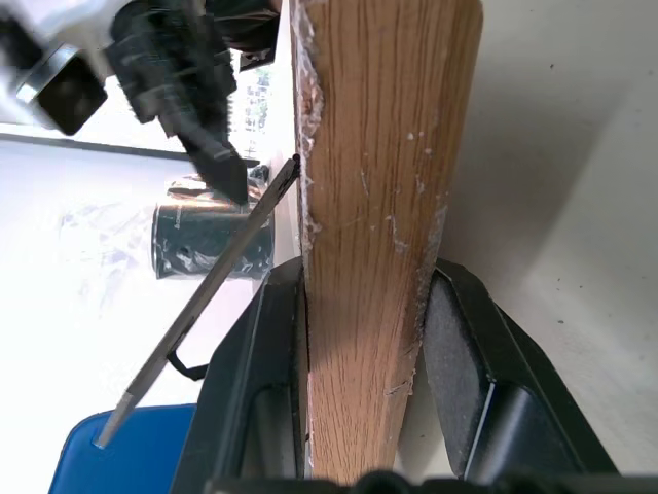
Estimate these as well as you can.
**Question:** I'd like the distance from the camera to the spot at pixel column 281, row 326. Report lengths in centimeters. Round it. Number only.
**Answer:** 7

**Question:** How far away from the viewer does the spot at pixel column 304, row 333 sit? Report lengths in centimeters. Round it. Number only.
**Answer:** 8

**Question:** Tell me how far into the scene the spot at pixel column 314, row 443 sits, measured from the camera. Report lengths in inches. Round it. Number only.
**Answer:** 5

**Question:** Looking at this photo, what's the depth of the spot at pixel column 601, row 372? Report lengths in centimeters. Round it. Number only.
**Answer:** 8

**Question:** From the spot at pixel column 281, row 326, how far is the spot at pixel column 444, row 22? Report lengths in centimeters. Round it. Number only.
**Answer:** 6

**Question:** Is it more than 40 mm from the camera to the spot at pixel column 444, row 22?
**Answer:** yes

